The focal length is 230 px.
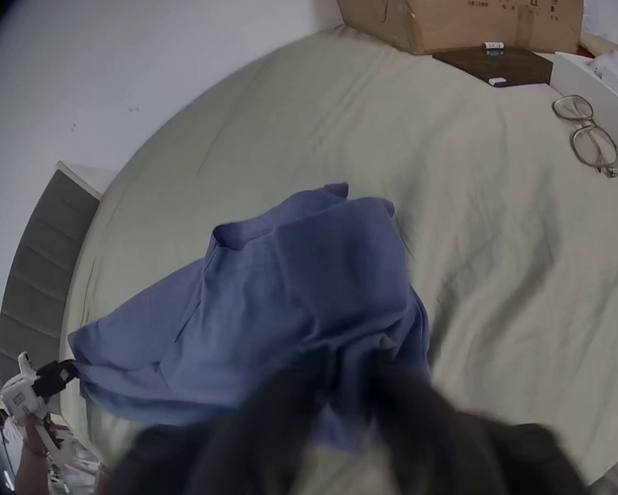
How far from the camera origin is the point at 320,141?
248 mm

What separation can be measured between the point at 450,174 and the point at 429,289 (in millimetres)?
103

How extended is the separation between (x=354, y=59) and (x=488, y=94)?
274 millimetres

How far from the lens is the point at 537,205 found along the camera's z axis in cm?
12.0

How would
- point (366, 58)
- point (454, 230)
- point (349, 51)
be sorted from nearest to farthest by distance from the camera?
point (454, 230) → point (366, 58) → point (349, 51)

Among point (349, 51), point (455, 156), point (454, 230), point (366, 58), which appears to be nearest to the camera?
point (454, 230)

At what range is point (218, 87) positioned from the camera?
2.206 ft

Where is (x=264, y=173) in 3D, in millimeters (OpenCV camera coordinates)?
(-54, -87, 263)

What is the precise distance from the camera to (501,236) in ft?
0.413

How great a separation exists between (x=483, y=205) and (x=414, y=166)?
0.070 m

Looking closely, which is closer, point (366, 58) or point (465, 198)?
point (465, 198)

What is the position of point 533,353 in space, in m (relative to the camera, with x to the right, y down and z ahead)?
(0.135, 0.065, 0.085)

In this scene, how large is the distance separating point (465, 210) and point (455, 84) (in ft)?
0.717

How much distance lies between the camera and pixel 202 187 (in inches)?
12.44

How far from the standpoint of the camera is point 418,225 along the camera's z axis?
15.8 centimetres

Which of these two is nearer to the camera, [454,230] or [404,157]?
[454,230]

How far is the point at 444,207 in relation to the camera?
15.5 cm

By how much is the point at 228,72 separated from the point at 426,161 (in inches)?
37.37

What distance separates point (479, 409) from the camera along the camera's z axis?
88mm

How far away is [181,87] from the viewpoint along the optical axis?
2.429 feet

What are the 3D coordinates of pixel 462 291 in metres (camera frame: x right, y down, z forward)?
(0.098, 0.028, 0.125)

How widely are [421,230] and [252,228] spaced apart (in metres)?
0.128

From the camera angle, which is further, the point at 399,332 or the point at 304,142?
the point at 304,142
